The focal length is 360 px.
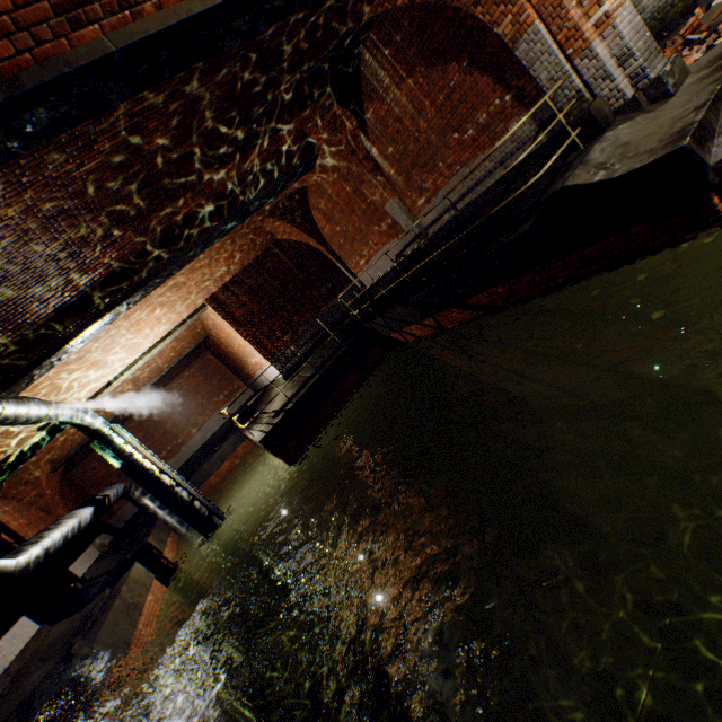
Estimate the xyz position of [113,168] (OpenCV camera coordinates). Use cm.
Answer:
(-340, -264, 495)

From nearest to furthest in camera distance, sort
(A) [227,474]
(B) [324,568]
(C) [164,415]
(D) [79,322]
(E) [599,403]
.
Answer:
(D) [79,322] → (E) [599,403] → (B) [324,568] → (A) [227,474] → (C) [164,415]

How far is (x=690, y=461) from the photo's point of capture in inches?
242

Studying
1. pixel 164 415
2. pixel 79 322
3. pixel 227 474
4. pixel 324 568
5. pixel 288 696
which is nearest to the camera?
pixel 79 322

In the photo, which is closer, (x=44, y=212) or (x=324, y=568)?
(x=44, y=212)

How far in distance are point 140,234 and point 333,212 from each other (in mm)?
7400

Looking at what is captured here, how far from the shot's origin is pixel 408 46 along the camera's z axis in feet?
23.8

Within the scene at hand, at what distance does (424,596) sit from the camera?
28.7ft

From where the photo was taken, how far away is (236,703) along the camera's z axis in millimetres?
8492

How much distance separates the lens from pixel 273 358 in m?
13.2

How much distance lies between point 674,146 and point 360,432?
9.62m

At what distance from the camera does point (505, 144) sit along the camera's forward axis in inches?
293

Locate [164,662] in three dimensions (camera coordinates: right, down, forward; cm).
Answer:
(-426, 654, 782)

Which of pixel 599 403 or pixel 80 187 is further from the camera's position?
pixel 599 403

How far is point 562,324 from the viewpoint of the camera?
695 cm

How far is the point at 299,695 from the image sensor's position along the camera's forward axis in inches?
345

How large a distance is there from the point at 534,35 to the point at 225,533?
14.2 meters

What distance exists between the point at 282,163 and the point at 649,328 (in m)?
8.31

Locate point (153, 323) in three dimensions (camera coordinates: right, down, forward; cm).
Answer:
(-633, -116, 1105)

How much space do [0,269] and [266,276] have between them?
9.00m

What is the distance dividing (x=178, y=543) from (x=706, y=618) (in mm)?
15738

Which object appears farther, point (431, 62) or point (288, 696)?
point (288, 696)

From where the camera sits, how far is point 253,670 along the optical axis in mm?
9945
